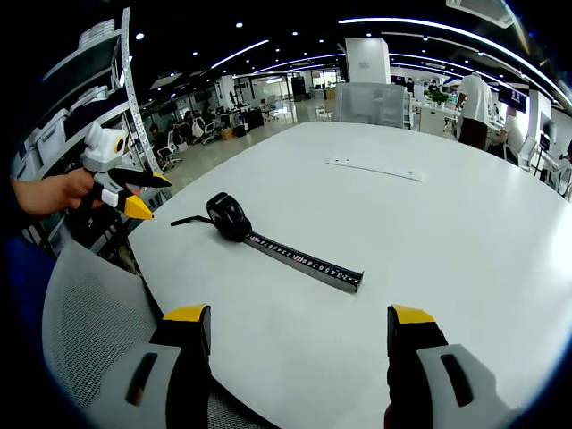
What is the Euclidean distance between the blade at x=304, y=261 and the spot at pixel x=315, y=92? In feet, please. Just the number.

22.8

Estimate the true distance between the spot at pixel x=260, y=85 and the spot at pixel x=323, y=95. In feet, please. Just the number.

7.2

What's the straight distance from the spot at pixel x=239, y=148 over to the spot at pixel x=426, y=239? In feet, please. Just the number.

13.0

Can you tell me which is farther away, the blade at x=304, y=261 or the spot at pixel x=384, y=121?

spot at pixel x=384, y=121

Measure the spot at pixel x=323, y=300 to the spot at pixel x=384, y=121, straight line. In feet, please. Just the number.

3.6

